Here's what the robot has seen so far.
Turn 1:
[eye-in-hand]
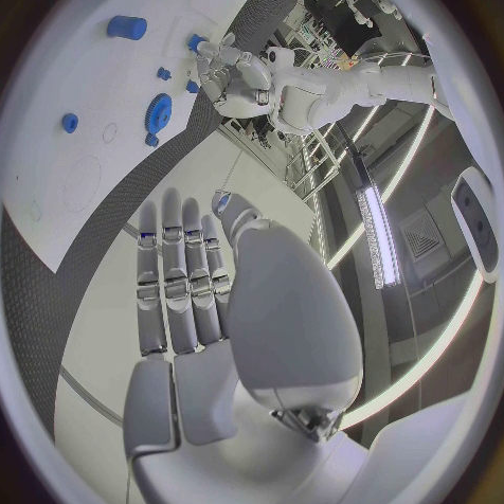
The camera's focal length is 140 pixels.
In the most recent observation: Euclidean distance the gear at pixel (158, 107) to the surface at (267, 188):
47.3 inches
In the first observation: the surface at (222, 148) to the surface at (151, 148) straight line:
46.5 inches
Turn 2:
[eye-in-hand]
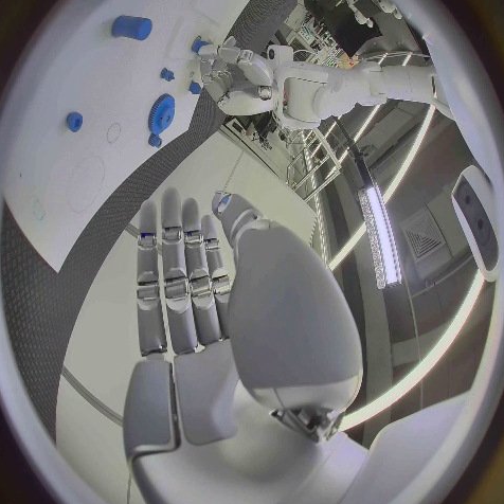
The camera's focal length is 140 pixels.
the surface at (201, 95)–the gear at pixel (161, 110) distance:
7.4 inches
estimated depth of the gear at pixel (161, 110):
6.6 inches
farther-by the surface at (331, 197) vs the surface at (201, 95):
95.4 inches
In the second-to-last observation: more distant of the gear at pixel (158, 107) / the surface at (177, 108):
the surface at (177, 108)
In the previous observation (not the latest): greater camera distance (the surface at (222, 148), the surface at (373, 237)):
the surface at (222, 148)
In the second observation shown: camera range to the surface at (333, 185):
106.5 inches
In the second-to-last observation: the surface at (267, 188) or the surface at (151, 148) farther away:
the surface at (267, 188)
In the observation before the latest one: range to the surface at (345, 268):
89.9 inches
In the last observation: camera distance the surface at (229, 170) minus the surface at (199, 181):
6.9 inches
